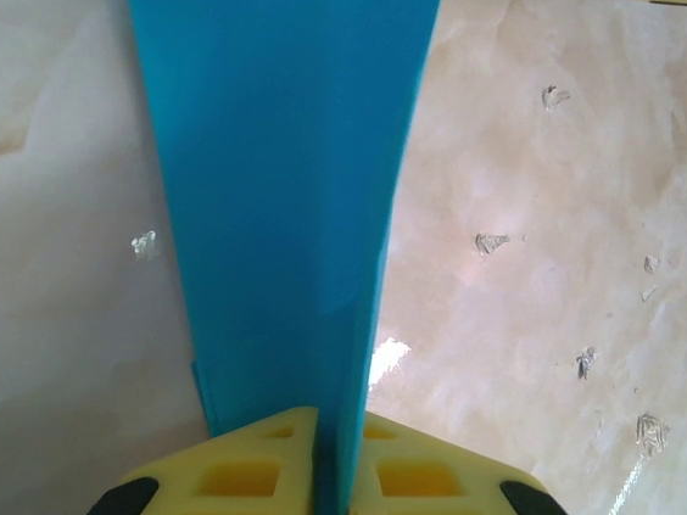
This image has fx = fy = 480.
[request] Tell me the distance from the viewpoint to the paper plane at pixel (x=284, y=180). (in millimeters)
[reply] ~97 mm.
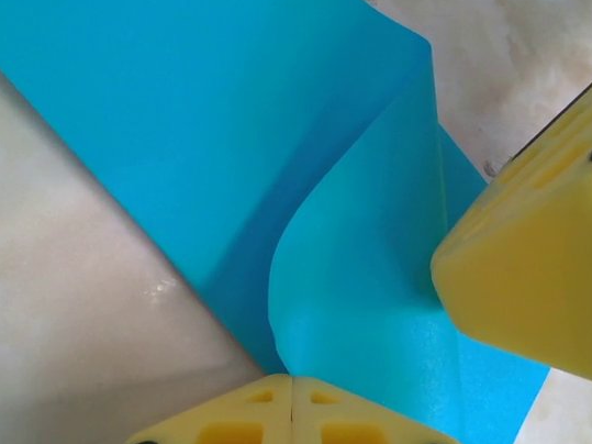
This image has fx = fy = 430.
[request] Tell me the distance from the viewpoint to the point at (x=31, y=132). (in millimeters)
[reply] ~87 mm.
